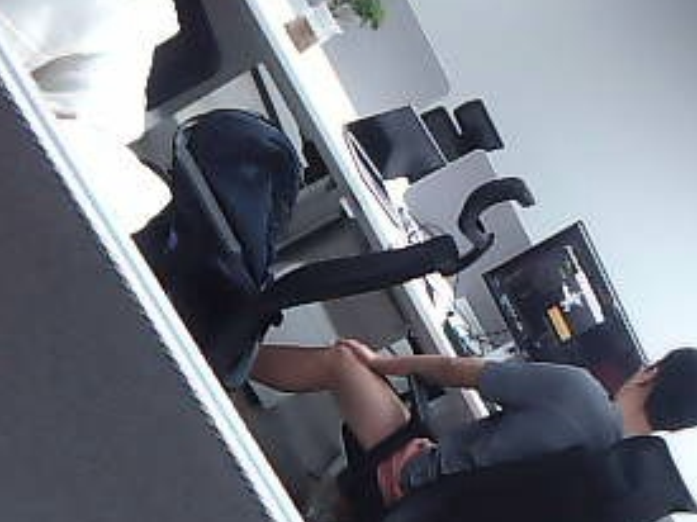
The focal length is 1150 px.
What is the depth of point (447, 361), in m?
3.047
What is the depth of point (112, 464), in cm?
31.0
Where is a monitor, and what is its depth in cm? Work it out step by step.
Location: (551, 290)
Opposite edges: (517, 346), (617, 296)
Apparent span = √((617 - 517)² + (346 - 296)²) = 112 px
Physical span ≈ 34.0 cm
Distance from the camera = focal length × physical span / apparent span = 1150 × 34.0 / 112 = 349.1 cm
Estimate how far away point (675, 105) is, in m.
4.551
